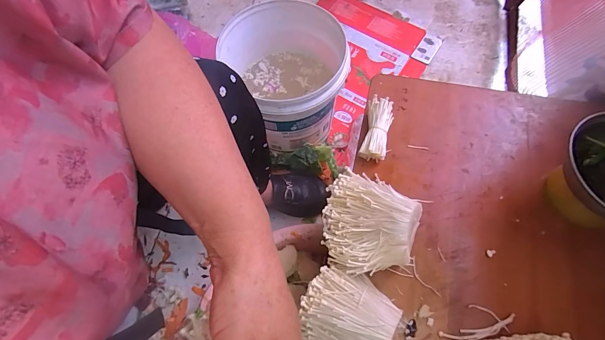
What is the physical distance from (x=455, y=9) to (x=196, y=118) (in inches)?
42.56

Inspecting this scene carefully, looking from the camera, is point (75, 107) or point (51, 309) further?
point (75, 107)

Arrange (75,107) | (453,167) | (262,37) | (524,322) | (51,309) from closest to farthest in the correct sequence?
(51,309)
(75,107)
(524,322)
(453,167)
(262,37)

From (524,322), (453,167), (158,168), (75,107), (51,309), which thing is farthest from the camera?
(453,167)

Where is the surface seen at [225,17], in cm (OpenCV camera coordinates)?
(-24.8, -49.1, 100.8)

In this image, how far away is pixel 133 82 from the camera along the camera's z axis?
0.746 ft

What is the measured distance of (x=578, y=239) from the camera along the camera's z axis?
42.9 centimetres

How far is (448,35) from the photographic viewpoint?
96.6cm

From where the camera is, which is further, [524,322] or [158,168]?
[524,322]

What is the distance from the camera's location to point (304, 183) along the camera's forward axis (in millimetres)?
733

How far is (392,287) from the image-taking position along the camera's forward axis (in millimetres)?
423

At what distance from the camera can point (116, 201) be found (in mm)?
219

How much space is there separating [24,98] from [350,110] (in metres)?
0.759

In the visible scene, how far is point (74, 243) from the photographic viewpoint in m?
0.193

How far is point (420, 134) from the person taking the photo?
516mm

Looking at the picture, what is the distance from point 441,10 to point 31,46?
1.116m

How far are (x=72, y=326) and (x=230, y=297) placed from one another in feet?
0.297

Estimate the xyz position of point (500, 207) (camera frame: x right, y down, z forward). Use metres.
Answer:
(0.291, 0.056, 0.460)

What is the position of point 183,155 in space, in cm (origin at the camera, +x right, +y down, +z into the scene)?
(-8.6, -1.0, 22.8)

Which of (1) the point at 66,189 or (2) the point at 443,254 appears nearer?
(1) the point at 66,189

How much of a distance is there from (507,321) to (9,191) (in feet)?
1.652

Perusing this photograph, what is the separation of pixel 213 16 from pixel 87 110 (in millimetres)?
948

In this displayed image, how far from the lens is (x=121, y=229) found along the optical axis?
224mm
